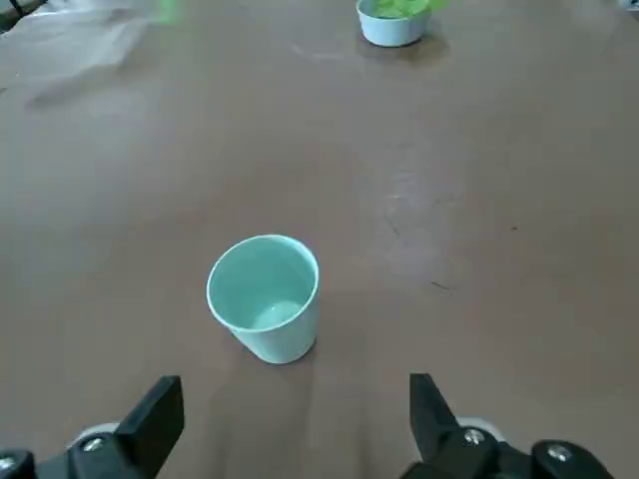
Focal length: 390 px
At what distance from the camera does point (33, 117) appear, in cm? 58.3 centimeters
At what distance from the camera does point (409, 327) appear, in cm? 31.3 centimeters
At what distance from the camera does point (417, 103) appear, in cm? 50.9 centimeters
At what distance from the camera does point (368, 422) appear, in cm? 27.1 centimeters
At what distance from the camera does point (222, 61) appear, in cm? 63.8 centimeters
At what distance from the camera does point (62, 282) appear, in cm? 37.7 centimeters
